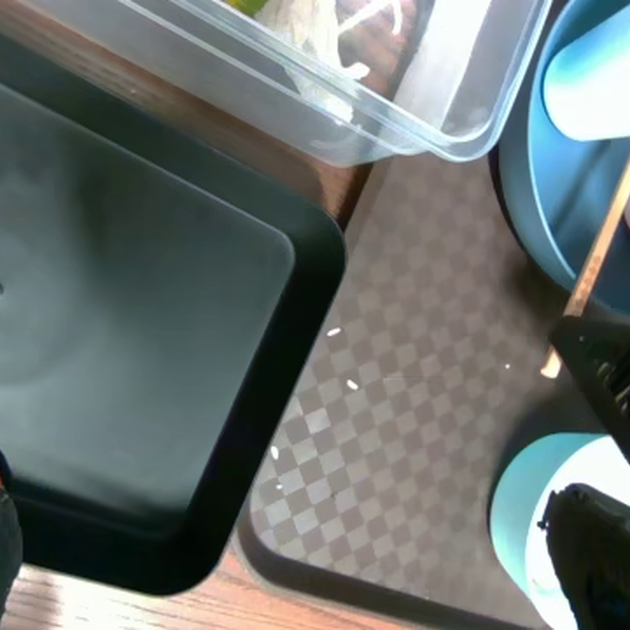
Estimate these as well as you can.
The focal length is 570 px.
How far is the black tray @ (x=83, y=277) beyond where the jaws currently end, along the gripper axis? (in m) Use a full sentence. The forward offset of the black tray @ (x=83, y=277) from the gripper's fingertips along the tool axis is 0.172 m.
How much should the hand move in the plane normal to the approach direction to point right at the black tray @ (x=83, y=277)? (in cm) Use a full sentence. The sideways and vertical offset from the gripper's axis to the black tray @ (x=83, y=277) is 9.0 cm to the left and 2.7 cm down.
